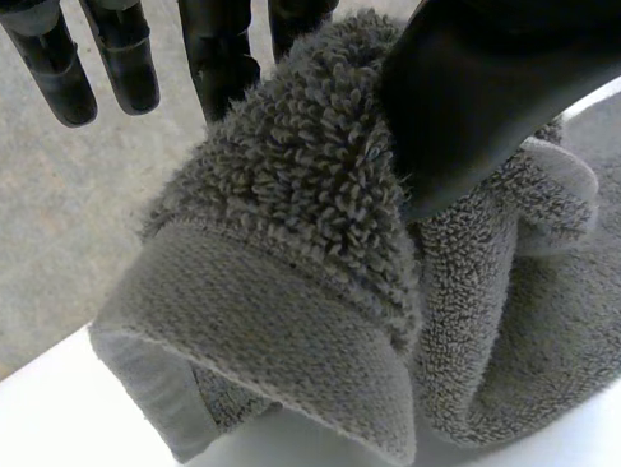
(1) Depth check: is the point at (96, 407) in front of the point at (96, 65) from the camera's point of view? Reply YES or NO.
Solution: YES.
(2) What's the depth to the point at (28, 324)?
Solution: 67.9 centimeters.
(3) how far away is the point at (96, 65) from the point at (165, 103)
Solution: 10.4 centimeters.
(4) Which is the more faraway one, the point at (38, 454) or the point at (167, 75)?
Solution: The point at (167, 75).
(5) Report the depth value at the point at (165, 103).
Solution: 72.7 centimeters.
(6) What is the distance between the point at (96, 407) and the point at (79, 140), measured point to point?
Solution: 38.2 centimeters.
